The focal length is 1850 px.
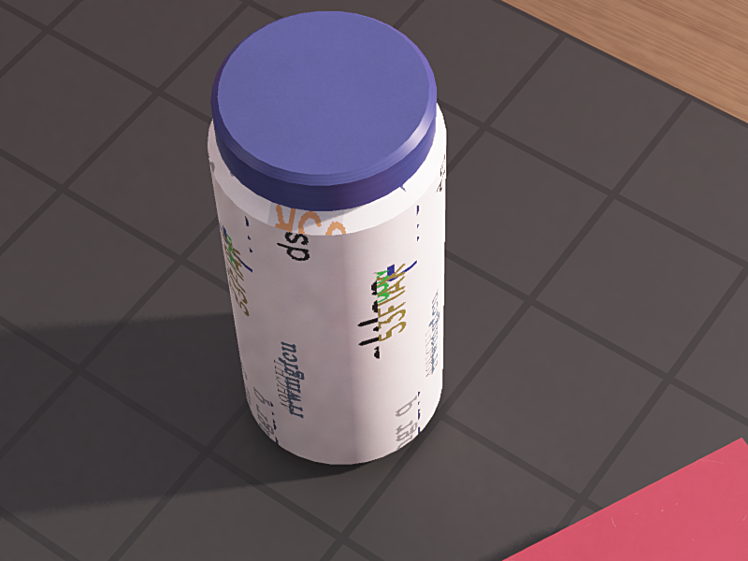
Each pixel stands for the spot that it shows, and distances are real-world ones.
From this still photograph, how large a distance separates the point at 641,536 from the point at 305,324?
0.113m

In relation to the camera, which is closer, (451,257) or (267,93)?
(267,93)

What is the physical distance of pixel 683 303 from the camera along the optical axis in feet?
2.037

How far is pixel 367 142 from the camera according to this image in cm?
47.1

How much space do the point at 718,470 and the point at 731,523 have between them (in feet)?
0.056

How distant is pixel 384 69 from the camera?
48.5cm

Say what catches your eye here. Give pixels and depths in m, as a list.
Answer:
- jar (333, 231): 0.480 m

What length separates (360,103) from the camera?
47.8 centimetres

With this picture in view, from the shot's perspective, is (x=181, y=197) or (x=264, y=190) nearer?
(x=264, y=190)

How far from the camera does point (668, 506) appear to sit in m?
0.532

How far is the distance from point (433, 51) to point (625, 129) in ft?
0.256

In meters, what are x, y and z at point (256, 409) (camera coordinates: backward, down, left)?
(-0.583, 0.040, 0.037)

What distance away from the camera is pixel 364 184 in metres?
0.469

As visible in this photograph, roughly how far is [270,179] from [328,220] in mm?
20

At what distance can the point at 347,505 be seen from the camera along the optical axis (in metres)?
0.581

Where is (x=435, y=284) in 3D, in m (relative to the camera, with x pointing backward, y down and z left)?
(-0.532, 0.001, -0.018)

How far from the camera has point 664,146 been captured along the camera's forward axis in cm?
65.8
